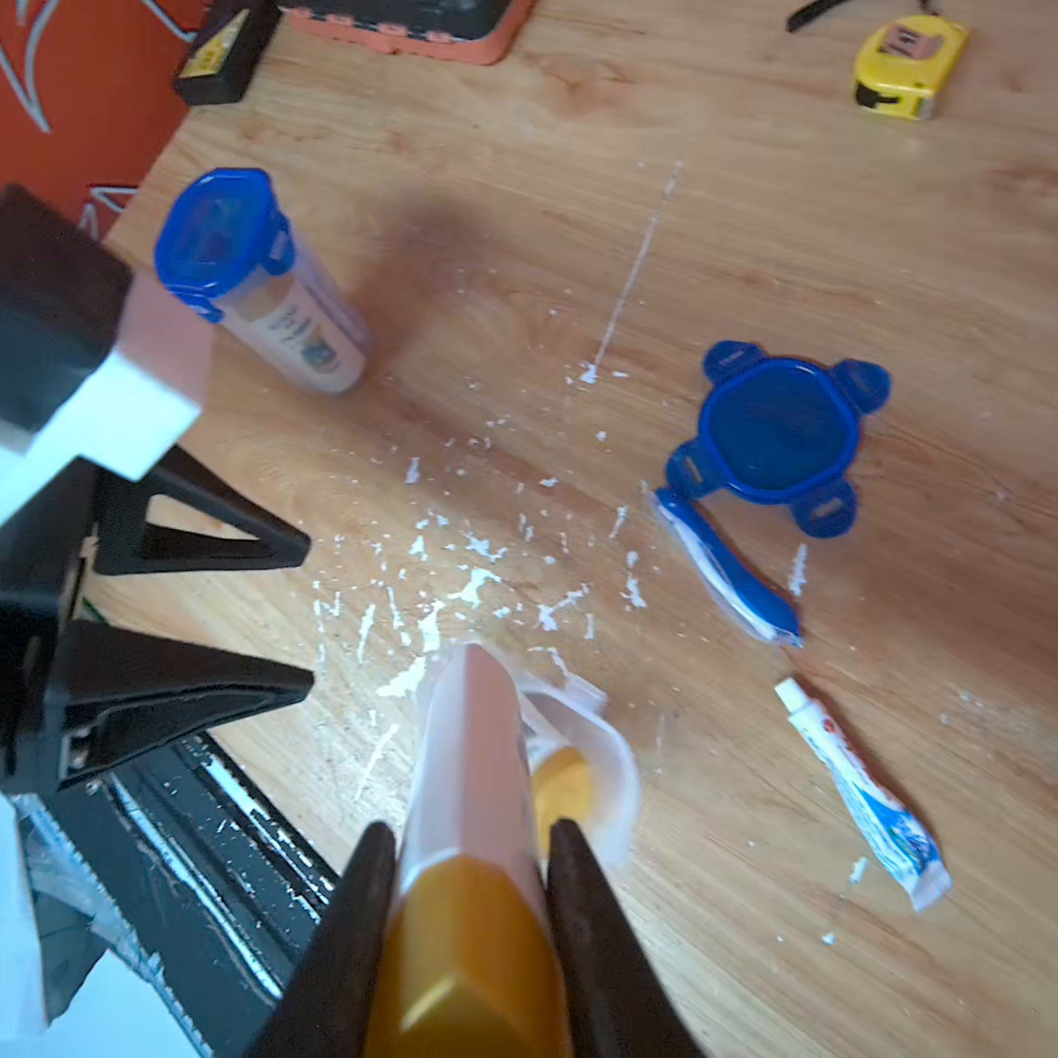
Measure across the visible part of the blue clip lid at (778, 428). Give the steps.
True span ≈ 8.7 cm
Edges: (757, 503), (798, 359)
Apparent span = √((798 - 757)² + (503 - 359)²) = 150 px
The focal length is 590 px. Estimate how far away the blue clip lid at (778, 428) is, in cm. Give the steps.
Distance from the camera = focal length × true span / apparent span = 590 × 8.7 / 150 = 34.2 cm
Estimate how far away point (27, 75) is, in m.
0.580
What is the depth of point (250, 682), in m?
0.206
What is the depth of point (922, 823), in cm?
28.5
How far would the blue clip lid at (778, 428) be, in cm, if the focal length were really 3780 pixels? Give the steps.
Distance from the camera = focal length × true span / apparent span = 3780 × 8.7 / 150 = 219.2 cm
